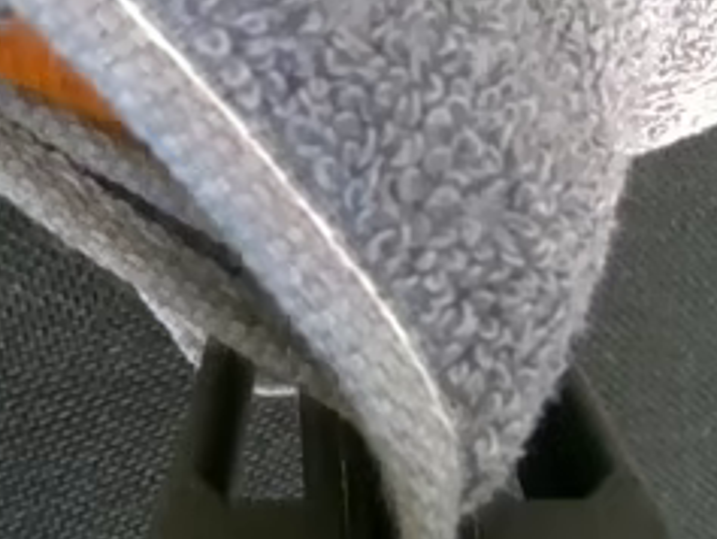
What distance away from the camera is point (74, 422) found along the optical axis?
13.3 centimetres

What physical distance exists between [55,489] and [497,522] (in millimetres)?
77

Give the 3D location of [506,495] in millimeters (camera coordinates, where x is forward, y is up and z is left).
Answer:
(83, -18, -12)

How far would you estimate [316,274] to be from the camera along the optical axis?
71 mm

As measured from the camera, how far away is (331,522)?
0.080 m

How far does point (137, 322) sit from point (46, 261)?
1.6 centimetres

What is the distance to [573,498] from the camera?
87mm

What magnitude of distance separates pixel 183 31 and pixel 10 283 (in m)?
0.066

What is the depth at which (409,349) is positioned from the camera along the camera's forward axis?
0.073 m

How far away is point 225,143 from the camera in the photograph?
0.070 m

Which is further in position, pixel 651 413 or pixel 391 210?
pixel 651 413

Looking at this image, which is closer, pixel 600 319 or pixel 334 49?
pixel 334 49

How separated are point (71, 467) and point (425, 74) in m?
0.085

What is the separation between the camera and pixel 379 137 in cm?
7.4

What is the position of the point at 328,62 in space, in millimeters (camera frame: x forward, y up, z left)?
(73, 16, 2)

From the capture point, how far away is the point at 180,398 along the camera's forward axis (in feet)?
0.466

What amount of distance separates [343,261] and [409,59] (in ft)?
0.057

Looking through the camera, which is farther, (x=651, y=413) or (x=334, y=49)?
(x=651, y=413)

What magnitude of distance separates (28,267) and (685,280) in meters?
0.129

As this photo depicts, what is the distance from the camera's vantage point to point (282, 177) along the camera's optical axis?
0.230 feet

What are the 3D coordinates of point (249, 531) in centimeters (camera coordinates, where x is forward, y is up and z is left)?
(7.8, -2.1, 0.9)
